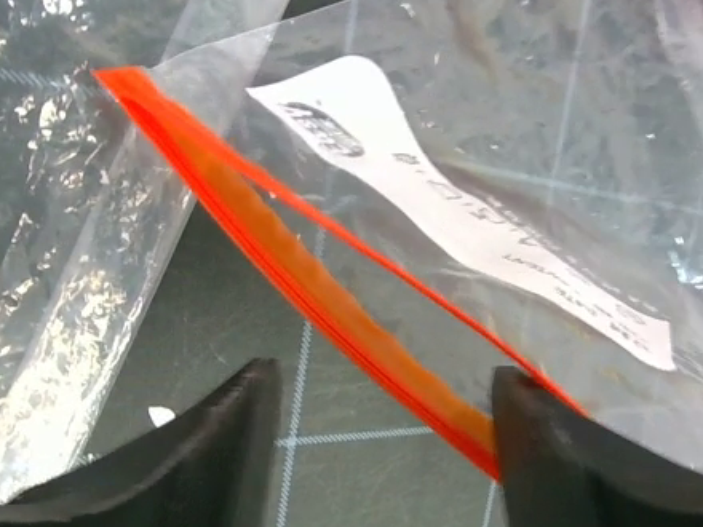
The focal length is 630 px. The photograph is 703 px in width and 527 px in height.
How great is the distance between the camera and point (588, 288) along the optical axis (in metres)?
0.28

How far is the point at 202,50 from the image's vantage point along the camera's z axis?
187 mm

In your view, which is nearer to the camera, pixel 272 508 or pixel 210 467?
pixel 210 467

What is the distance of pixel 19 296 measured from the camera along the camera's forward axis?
17.6cm

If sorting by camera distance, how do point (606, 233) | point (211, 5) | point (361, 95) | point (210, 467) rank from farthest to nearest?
point (606, 233), point (361, 95), point (211, 5), point (210, 467)

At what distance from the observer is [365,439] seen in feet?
0.79

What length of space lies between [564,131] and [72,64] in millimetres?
185

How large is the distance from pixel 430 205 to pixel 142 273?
104 millimetres

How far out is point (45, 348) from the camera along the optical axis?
0.18m

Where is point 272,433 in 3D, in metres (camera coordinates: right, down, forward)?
(-0.018, 0.039, 0.144)

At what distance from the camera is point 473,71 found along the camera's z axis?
9.21 inches

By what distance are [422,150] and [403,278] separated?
0.05 meters

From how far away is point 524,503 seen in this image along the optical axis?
0.11 m

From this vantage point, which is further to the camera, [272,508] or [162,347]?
[272,508]

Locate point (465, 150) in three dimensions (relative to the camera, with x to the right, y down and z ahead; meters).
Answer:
(0.043, -0.043, 0.238)

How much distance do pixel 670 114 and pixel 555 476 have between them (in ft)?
0.84

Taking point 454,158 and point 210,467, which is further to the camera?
point 454,158

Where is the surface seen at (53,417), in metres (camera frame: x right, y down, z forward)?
(-0.086, 0.045, 0.186)

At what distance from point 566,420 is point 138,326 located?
5.37 inches

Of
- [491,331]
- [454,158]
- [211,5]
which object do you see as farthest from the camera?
[491,331]

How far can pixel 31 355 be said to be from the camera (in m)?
0.18

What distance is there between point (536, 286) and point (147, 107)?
0.17 m

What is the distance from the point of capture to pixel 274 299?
21.3 centimetres
